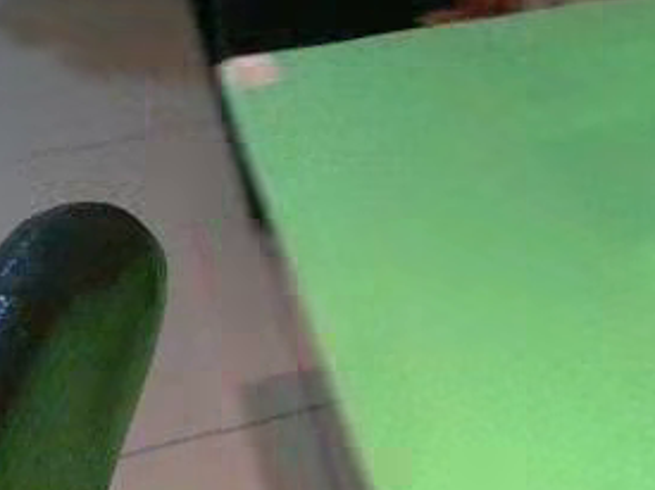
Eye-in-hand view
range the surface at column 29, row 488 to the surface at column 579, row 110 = 0.361 m.
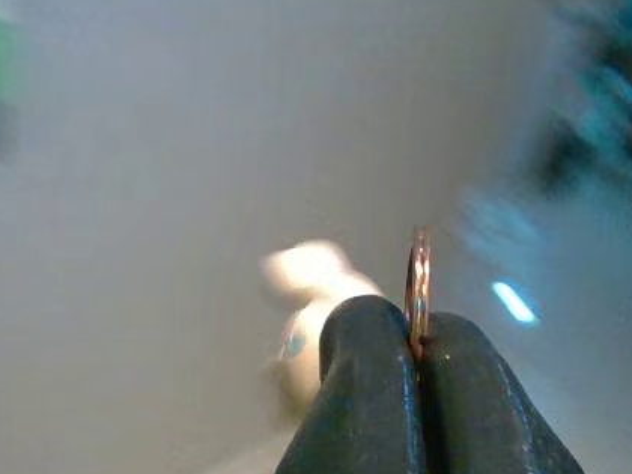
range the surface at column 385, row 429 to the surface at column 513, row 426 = 0.014 m.
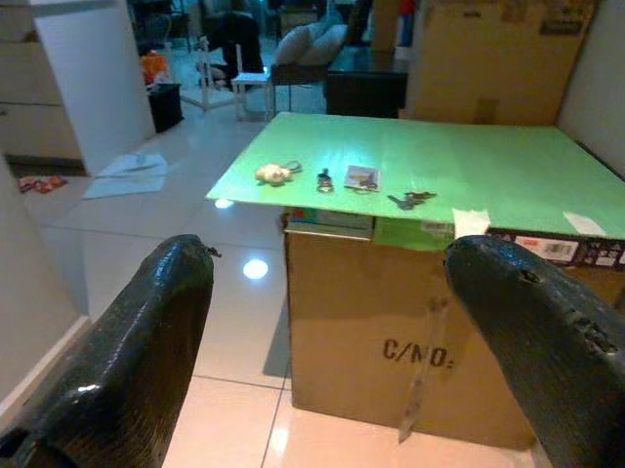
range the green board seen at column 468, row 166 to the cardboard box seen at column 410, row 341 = 0.312 m.
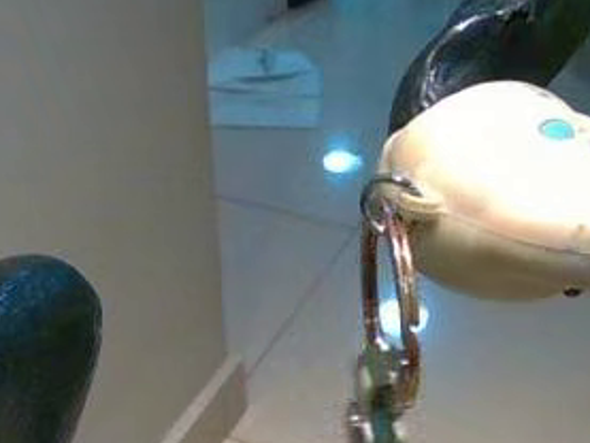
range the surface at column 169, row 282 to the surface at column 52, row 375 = 0.845 m.
